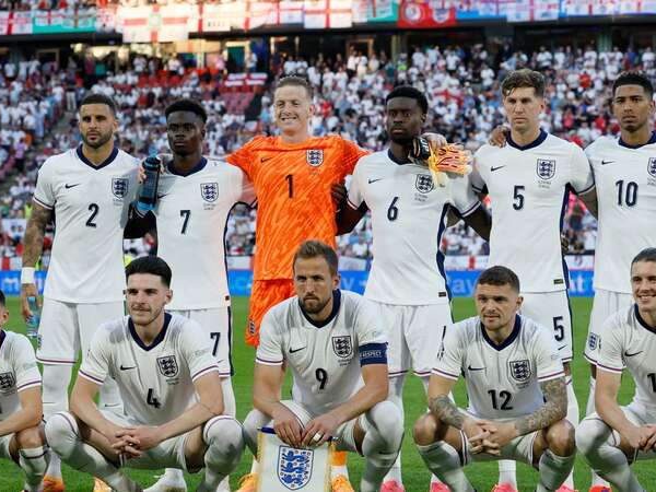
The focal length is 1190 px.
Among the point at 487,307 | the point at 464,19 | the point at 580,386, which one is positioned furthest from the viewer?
the point at 464,19

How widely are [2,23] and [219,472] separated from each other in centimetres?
3528

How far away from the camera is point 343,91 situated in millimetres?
34658

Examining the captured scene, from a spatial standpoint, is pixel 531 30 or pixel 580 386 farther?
pixel 531 30

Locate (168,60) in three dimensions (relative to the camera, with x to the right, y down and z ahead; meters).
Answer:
(-5.26, -6.13, 39.20)

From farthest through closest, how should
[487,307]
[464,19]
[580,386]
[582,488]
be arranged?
1. [464,19]
2. [580,386]
3. [582,488]
4. [487,307]

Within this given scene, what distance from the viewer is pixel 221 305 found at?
721 centimetres

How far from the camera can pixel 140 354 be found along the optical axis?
619 cm

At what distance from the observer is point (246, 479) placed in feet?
21.1

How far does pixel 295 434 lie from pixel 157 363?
878 millimetres

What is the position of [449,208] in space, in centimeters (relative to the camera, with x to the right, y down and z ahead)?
(74, -23, 723)

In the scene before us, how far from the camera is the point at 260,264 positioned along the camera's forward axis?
7159 mm

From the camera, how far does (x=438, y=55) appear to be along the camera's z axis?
35888 mm

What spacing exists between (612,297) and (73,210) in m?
3.28

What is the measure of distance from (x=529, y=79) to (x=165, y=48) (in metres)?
34.0

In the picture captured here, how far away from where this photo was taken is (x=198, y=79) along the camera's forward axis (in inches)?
1478

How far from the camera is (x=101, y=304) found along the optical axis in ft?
23.8

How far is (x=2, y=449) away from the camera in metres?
6.34

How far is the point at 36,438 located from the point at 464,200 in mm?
2825

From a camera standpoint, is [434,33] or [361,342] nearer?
[361,342]

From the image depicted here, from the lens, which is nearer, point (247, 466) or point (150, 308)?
point (150, 308)

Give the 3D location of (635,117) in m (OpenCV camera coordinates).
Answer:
(1.78, -0.74, 6.86)

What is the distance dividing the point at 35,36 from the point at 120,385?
34418mm
